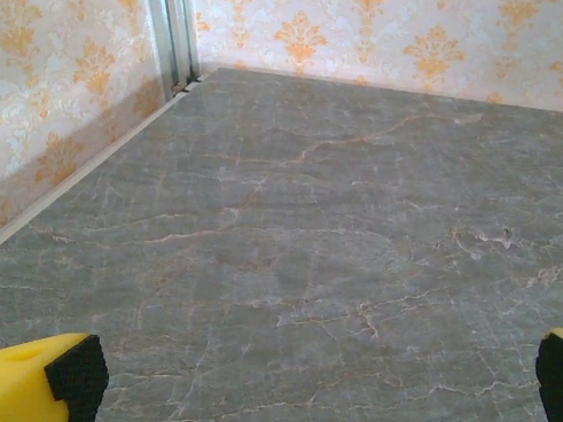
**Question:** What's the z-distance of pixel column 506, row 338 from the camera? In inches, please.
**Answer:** ~8.7 in

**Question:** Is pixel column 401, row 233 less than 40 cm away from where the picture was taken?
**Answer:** yes

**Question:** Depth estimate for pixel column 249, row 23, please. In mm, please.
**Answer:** ~495 mm

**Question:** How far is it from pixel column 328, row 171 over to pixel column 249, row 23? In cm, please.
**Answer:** ~24.4 cm

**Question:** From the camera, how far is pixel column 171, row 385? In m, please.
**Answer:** ~0.209 m

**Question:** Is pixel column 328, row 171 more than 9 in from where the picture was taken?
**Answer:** yes

